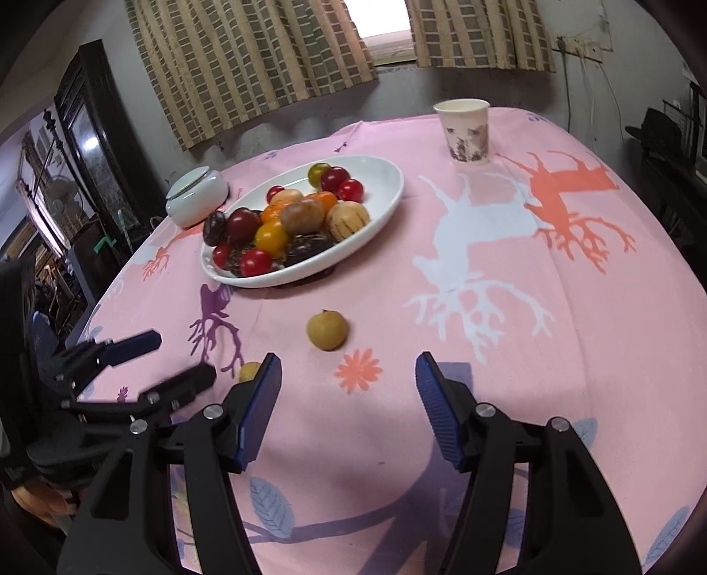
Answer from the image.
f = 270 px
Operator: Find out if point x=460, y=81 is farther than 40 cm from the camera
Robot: Yes
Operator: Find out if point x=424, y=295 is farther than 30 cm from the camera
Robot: No
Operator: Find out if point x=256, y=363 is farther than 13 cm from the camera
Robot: Yes
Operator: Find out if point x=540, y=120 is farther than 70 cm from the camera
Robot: No
